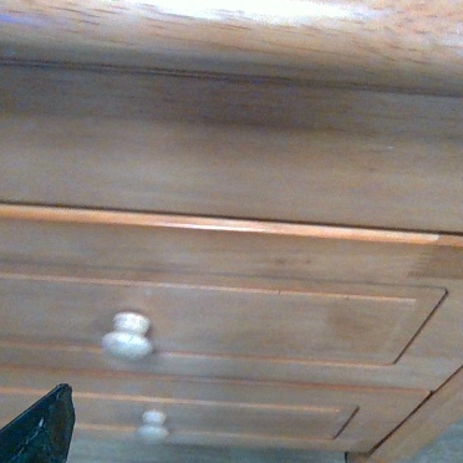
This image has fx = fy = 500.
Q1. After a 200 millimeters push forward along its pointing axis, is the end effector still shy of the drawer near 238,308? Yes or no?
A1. no

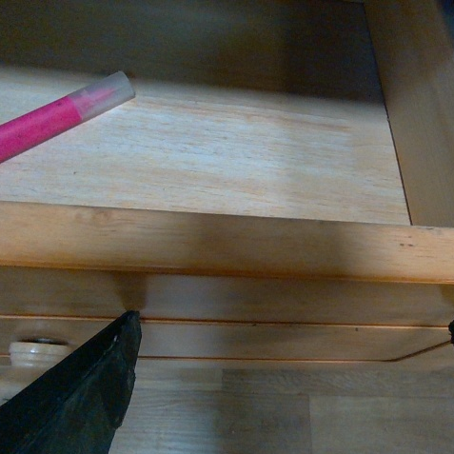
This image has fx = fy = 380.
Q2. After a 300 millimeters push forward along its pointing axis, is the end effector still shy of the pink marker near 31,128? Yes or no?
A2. no

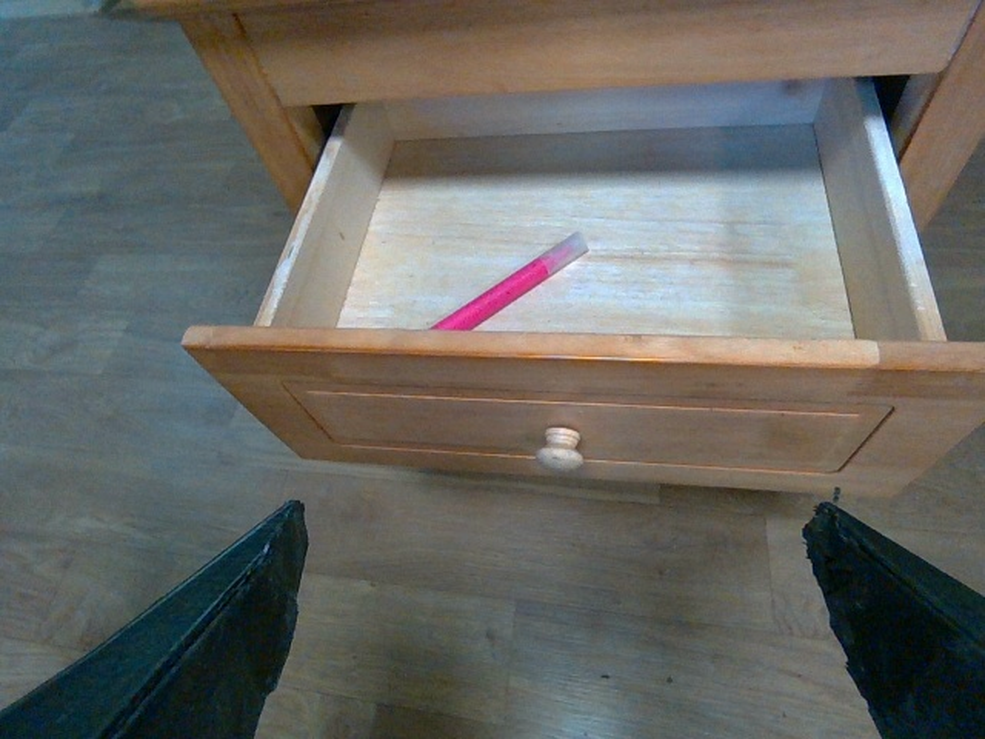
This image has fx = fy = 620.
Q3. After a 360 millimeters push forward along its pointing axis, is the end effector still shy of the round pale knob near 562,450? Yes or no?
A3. no

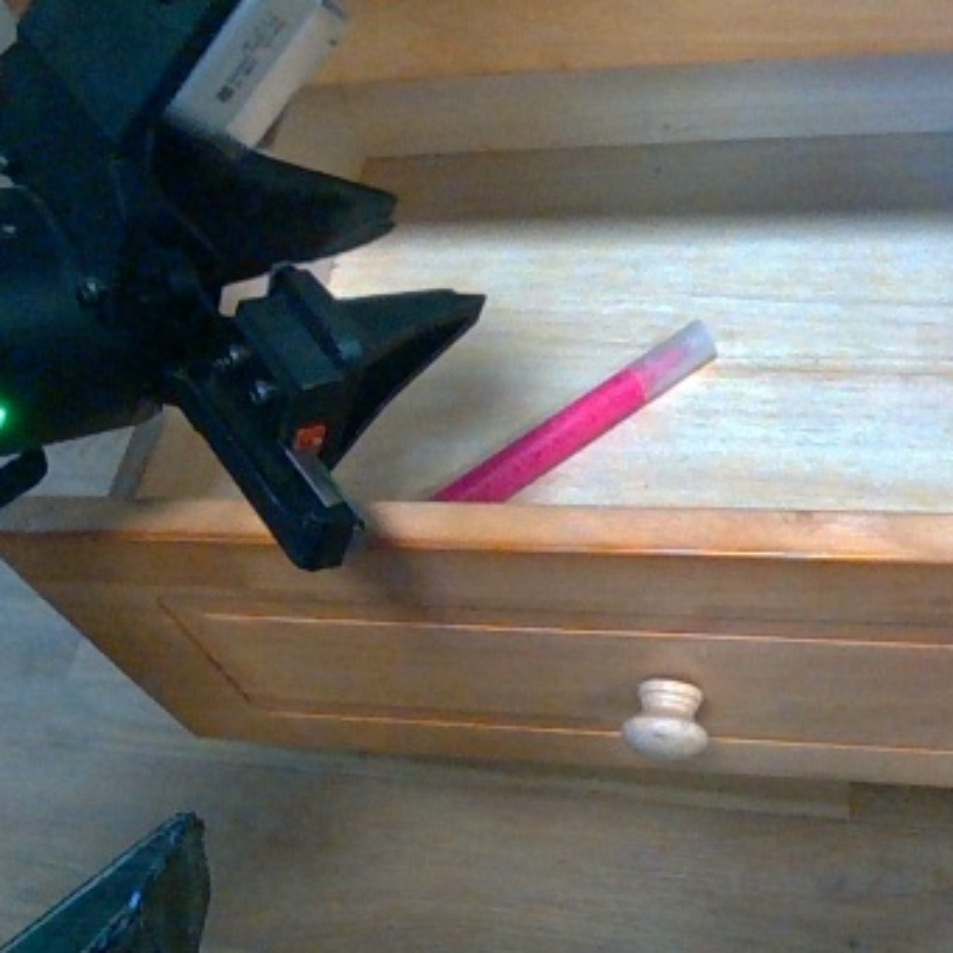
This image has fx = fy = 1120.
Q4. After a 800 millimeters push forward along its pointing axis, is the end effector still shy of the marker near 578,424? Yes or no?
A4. no

